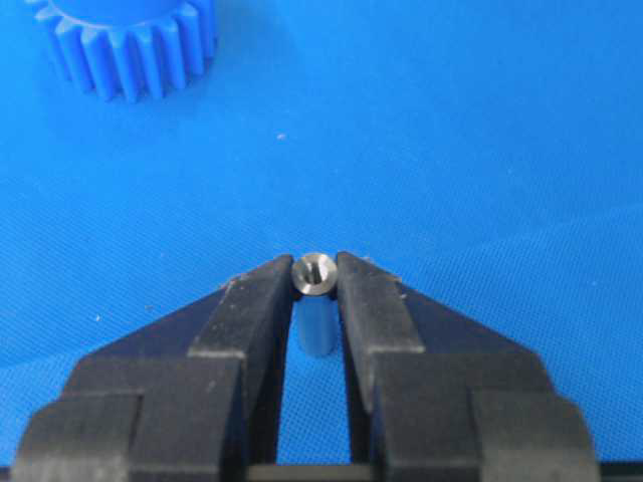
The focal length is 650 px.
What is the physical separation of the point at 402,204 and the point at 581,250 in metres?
0.06

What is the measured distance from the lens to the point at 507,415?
0.241 ft

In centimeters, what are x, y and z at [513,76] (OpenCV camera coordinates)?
(7.8, -6.9, 25.9)

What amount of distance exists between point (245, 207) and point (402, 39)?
0.10m

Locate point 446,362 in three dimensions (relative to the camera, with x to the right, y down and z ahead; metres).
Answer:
(0.016, 0.014, 0.083)

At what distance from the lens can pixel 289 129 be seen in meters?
0.24

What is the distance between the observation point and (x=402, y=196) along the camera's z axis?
227 mm

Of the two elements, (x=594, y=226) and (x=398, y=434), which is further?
(x=594, y=226)

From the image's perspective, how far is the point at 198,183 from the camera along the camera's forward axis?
224 millimetres

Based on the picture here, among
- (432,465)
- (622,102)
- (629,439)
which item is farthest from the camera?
(622,102)

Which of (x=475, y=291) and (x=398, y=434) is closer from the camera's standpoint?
(x=398, y=434)

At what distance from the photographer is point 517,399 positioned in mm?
76

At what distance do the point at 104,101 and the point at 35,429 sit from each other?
188 mm

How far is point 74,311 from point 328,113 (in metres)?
0.11

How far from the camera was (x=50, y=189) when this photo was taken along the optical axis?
218 millimetres

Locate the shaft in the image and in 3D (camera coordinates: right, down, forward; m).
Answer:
(313,276), at (-0.001, 0.006, 0.157)

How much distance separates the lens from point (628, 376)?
20.0cm

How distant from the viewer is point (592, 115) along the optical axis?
0.25 m
